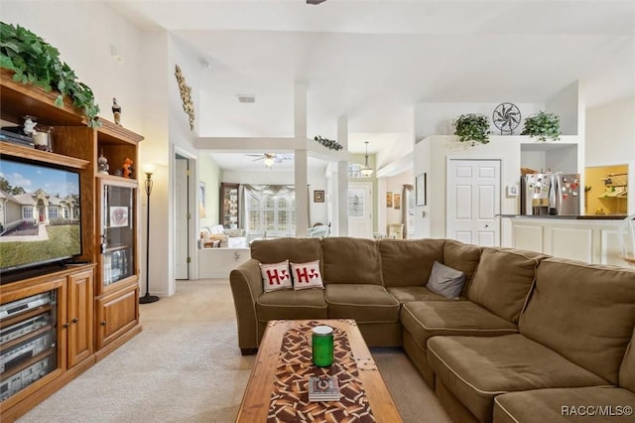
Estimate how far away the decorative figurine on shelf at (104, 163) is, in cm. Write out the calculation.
Edges: (102, 150), (102, 173)
Actual size ≈ 20.2 cm
Apparent size = 173 − 150 = 23 px
Focal length ≈ 300 px
Distance = focal length × actual size / apparent size = 300 × 20.2 / 23 = 263.5 cm
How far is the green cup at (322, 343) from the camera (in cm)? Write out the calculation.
Edges: (323, 324), (322, 367)
Actual size ≈ 21.0 cm
Apparent size = √((323 − 322)² + (367 − 324)²) = 43 px
Distance = focal length × actual size / apparent size = 300 × 21.0 / 43 = 146.5 cm
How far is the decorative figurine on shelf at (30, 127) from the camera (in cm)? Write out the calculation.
Edges: (30, 115), (30, 136)
Actual size ≈ 14.3 cm
Apparent size = 136 − 115 = 21 px
Distance = focal length × actual size / apparent size = 300 × 14.3 / 21 = 204.3 cm
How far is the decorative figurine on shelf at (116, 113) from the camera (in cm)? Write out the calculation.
Edges: (115, 98), (115, 124)
Actual size ≈ 26.2 cm
Apparent size = 124 − 98 = 26 px
Distance = focal length × actual size / apparent size = 300 × 26.2 / 26 = 302.3 cm
